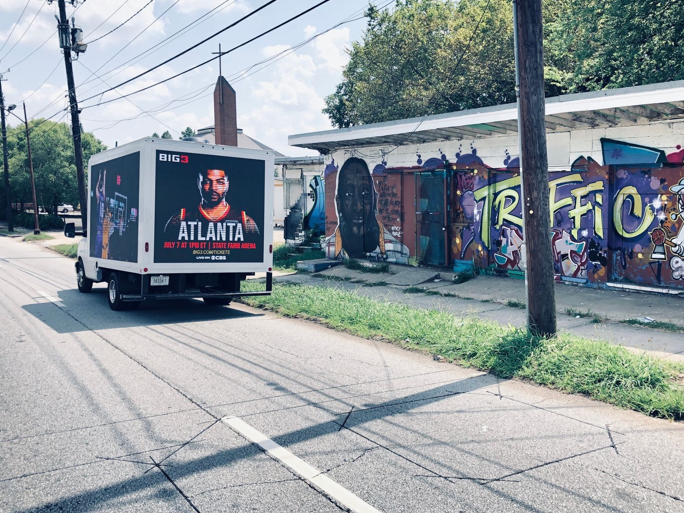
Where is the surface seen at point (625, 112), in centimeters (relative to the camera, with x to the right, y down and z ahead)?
(507, -258, 1055)

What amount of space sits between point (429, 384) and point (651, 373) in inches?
89.3

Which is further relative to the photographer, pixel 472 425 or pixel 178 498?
pixel 472 425

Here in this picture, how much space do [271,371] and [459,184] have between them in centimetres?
910

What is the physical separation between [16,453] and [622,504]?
441 cm

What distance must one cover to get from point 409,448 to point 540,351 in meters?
2.97

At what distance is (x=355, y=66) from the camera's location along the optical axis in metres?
37.0

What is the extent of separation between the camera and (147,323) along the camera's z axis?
34.4 feet

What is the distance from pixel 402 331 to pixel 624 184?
5768 millimetres

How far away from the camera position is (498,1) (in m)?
28.8

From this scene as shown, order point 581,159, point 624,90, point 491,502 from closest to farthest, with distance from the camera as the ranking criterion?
point 491,502, point 624,90, point 581,159

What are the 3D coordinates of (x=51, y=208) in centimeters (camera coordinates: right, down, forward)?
(-2661, -440, 5513)

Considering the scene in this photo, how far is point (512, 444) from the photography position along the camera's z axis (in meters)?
4.71

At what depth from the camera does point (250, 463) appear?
14.5 feet

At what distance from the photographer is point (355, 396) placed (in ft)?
19.8

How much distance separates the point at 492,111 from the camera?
12040 millimetres

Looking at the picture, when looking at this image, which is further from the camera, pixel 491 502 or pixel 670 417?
pixel 670 417

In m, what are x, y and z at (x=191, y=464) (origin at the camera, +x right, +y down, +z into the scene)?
(-1.10, 1.52, 4.40)

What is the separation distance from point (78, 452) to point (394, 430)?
252 cm

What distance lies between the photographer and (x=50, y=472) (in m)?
4.35

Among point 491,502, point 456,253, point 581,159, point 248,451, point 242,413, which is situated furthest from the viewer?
point 456,253

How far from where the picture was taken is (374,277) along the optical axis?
15374mm

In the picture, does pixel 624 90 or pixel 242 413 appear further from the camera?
pixel 624 90
